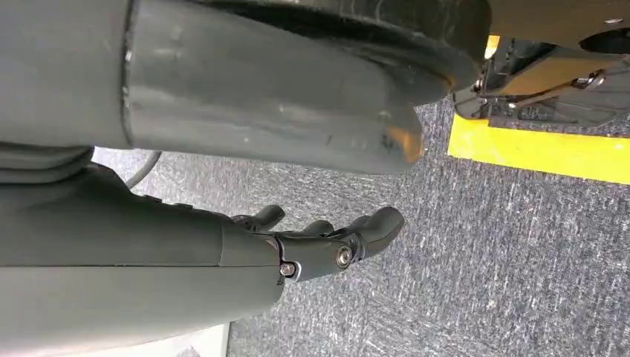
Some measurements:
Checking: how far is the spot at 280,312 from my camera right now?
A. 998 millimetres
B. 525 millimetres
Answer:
A
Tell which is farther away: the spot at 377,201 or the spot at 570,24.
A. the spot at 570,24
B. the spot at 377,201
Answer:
B
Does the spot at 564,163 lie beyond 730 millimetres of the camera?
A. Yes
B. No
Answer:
B
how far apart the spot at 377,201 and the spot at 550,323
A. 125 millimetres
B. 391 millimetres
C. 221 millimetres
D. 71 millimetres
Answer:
B
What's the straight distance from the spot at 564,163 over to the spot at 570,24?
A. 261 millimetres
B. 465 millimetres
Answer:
B
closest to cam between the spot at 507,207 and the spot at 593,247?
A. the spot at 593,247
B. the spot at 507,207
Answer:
A
